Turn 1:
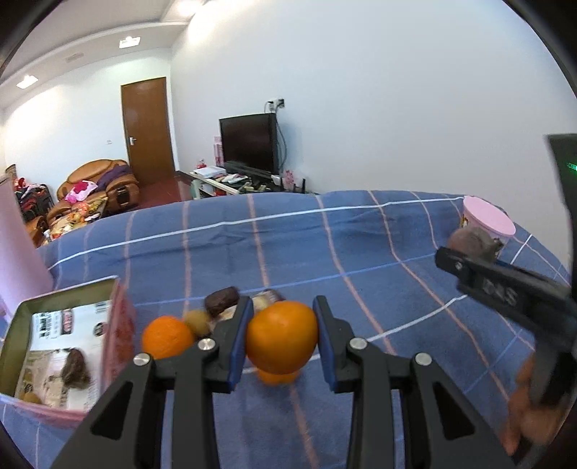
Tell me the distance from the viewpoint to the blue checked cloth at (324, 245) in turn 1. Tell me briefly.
Approximately 10.7 inches.
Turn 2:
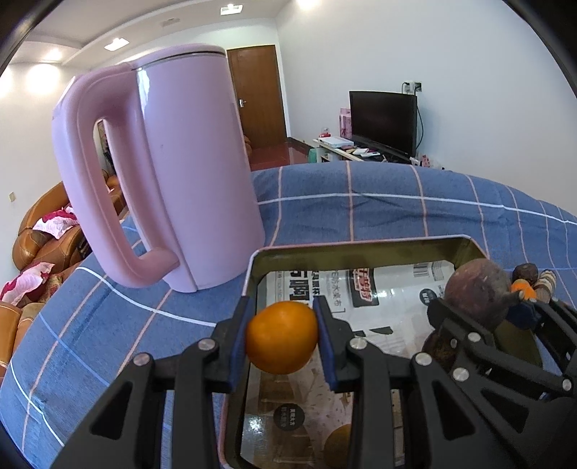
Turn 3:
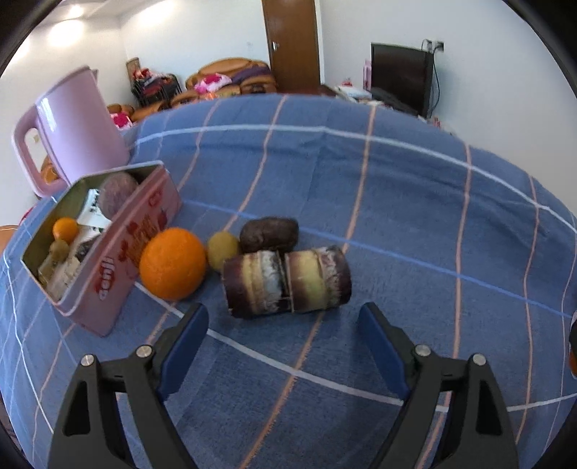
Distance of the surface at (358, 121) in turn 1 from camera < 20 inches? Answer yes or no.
No.
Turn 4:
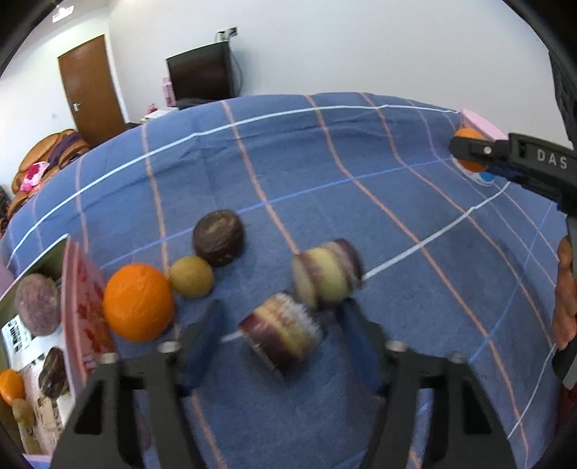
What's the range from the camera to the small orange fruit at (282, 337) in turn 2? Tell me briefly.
3.4 inches.
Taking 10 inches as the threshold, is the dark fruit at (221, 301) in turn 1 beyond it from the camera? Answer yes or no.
No.
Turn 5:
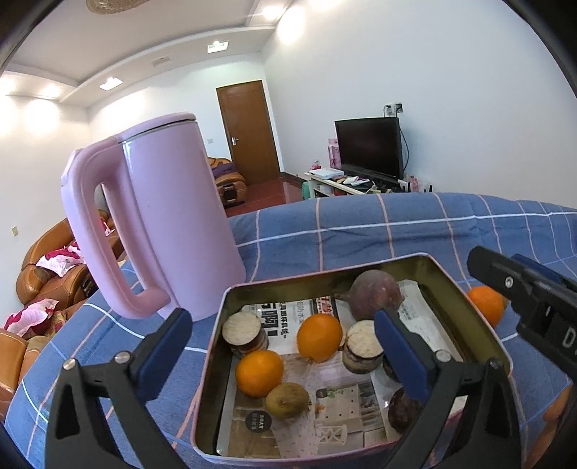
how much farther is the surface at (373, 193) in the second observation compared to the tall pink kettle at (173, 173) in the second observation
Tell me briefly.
Approximately 3.9 inches.
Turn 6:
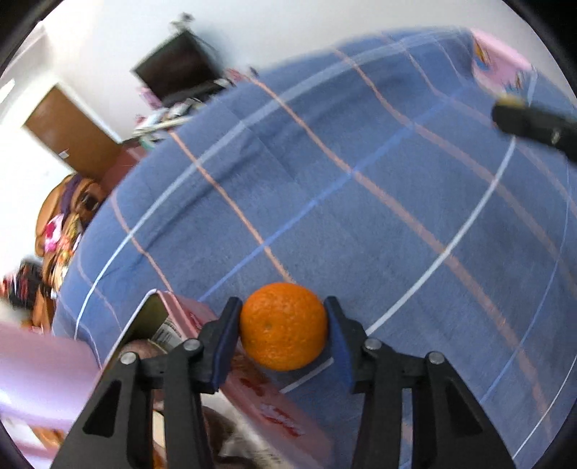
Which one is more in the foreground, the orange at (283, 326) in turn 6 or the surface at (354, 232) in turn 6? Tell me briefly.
the orange at (283, 326) in turn 6
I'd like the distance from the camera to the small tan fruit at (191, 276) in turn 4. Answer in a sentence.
Its depth is about 4.7 inches.
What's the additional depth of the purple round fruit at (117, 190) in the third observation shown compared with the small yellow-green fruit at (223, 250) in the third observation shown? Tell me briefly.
Looks like 1.3 inches.
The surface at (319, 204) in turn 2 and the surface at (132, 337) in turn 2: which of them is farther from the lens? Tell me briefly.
Probably the surface at (319, 204) in turn 2.
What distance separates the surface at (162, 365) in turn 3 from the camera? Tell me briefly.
Around 2.4 inches.
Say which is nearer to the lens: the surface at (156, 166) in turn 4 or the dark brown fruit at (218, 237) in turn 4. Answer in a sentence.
The dark brown fruit at (218, 237) in turn 4 is nearer the lens.
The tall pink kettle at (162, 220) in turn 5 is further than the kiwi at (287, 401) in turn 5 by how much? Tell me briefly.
Looks like 2.4 inches.
